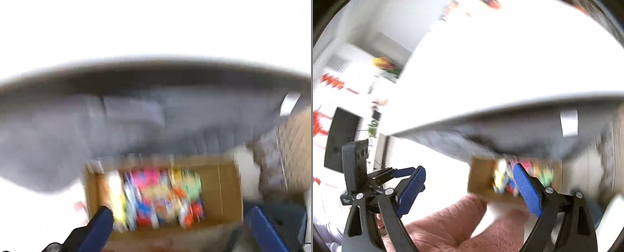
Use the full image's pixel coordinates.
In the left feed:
Work out how far the dark blue stool at x=277, y=215 is from the camera's viewpoint. Round it. Around 50cm
What depth would a depth sensor at the camera report for the cardboard box at x=229, y=186? Round it. Around 52cm
Out of the surface at x=259, y=33 and the surface at x=84, y=31, which is closer in? The surface at x=84, y=31
How far from the camera would you say the surface at x=127, y=60 is? Round it. Around 13cm
Is it the surface at x=221, y=223 or the surface at x=164, y=4 that's farther from the camera? The surface at x=221, y=223
Tell me the distance from the viewpoint to the surface at x=231, y=186. Round it. Around 51cm
Range to the surface at x=284, y=243? Round it. Around 6cm
